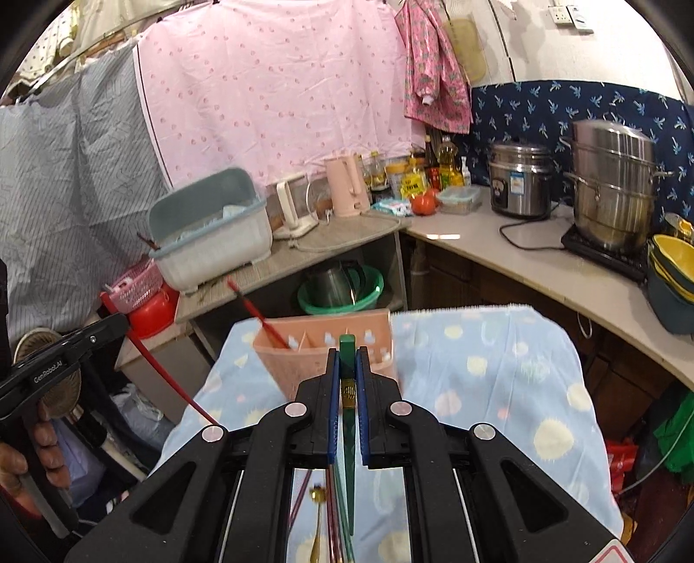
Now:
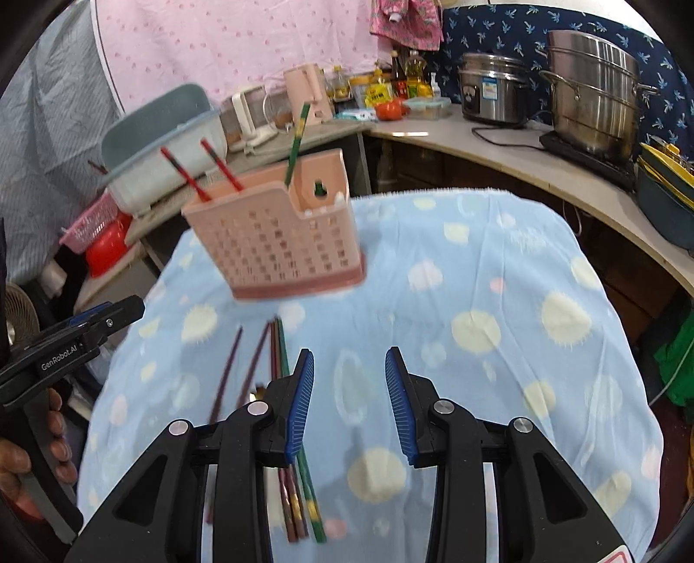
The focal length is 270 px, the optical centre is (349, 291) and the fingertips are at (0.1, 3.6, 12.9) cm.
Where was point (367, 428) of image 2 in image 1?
[394, 517]
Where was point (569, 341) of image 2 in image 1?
[553, 456]
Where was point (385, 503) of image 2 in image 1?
out of view
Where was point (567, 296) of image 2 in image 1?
[559, 420]
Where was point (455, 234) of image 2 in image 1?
[475, 366]
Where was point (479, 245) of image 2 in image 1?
[494, 376]
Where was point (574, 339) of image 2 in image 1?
[557, 455]
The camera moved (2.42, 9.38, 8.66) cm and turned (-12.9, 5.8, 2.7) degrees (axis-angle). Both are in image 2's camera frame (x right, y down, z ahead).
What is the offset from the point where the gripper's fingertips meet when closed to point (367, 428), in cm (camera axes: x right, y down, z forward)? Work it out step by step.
In image 1: (394, 517)
Lens distortion: too large to triangulate
Estimated depth ≈ 20.5 cm
Right of the camera ≈ 1.5 cm
Down from the camera ≈ 11.5 cm
Offset = (right, down, depth) − fingertips = (1.5, 11.5, 20.5) − (0.1, 3.6, 12.9) = (1.4, 7.9, 7.6) cm
Between the fingers? no
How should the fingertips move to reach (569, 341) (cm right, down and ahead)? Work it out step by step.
In image 1: (553, 456)
Lens distortion: too large to triangulate
Estimated depth ≈ 19.8 cm
Right of the camera ≈ 22.0 cm
Down from the camera ≈ 5.0 cm
Offset = (right, down, depth) − fingertips = (22.0, 5.0, 19.8) − (0.1, 3.6, 12.9) = (21.9, 1.4, 6.9) cm
Between the fingers? no
